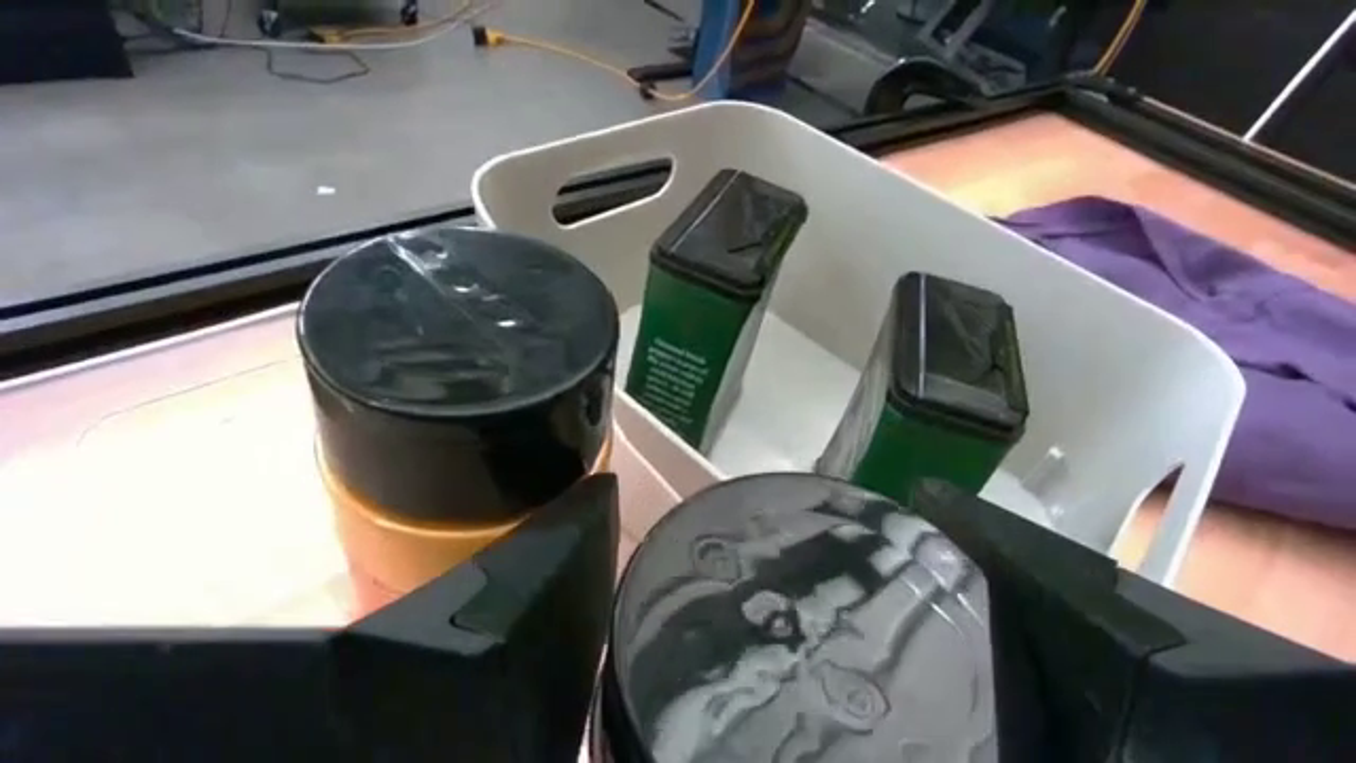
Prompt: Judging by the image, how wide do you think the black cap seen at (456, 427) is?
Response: 41 millimetres

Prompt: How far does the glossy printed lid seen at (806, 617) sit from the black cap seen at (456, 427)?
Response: 50 millimetres

